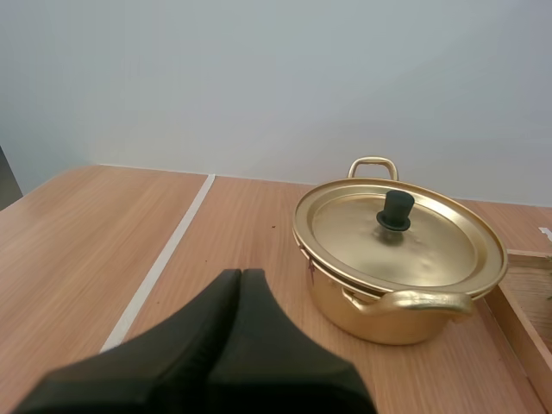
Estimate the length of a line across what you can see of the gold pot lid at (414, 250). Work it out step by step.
Actual span ≈ 16.6 cm
Edges: (315, 189), (483, 292)
Span in pixels = √((483 - 315)² + (292 - 189)²) = 197 px
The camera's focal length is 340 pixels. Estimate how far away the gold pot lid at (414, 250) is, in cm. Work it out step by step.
Depth = focal length · actual span / span in pixels = 340 · 16.6 / 197 = 28.6 cm
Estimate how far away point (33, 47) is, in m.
0.43
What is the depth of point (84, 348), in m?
0.25
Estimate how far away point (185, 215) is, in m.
0.41
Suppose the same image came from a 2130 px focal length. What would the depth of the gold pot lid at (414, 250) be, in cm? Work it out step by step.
Depth = focal length · actual span / span in pixels = 2130 · 16.6 / 197 = 179.5 cm
